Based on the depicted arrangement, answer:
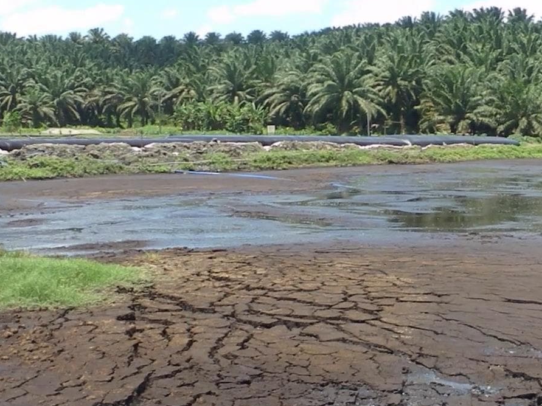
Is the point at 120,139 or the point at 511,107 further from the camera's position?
the point at 511,107

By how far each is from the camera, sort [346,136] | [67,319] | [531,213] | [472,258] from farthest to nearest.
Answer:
[346,136] → [531,213] → [472,258] → [67,319]

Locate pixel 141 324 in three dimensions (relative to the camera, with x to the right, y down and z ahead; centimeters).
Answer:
(-148, 139, 1117)

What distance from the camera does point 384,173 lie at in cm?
4198

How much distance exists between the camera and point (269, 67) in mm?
78883

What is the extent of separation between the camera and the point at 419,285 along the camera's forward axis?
13.4 metres

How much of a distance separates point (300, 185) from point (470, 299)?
2184 cm

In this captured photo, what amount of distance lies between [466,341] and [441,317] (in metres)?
1.11

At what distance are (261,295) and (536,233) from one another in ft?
29.3

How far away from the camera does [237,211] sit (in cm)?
2452

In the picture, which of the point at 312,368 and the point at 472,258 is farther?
the point at 472,258

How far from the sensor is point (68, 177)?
122ft

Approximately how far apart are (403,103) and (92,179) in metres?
39.3

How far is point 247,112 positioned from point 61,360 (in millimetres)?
62769

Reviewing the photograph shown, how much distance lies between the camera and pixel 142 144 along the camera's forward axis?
167ft

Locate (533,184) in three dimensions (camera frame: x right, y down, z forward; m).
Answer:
(9.69, -0.70, 35.25)

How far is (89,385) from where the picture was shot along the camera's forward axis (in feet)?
29.5

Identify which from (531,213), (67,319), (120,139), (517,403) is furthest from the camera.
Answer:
(120,139)

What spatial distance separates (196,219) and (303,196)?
7.41 metres

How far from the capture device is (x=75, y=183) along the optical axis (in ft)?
114

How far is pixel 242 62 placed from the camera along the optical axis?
263 feet

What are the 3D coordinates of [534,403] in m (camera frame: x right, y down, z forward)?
(2.34, 1.79, 8.40)
